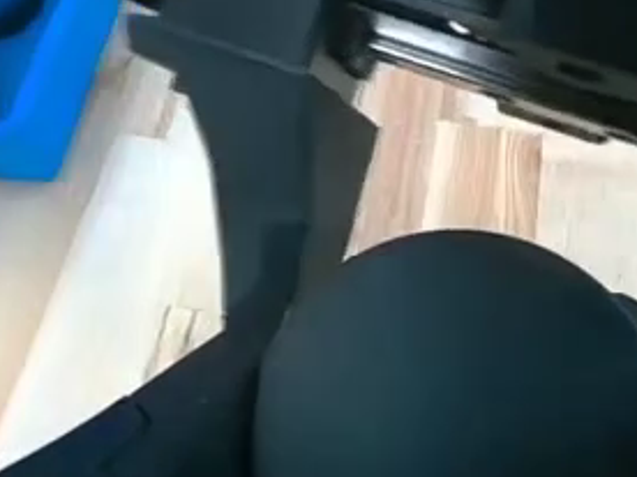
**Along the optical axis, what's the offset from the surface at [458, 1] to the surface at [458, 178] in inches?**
7.6

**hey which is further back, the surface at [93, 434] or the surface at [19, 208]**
surface at [19, 208]

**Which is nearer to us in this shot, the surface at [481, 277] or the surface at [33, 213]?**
surface at [481, 277]

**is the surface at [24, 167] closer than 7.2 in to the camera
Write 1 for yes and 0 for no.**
0

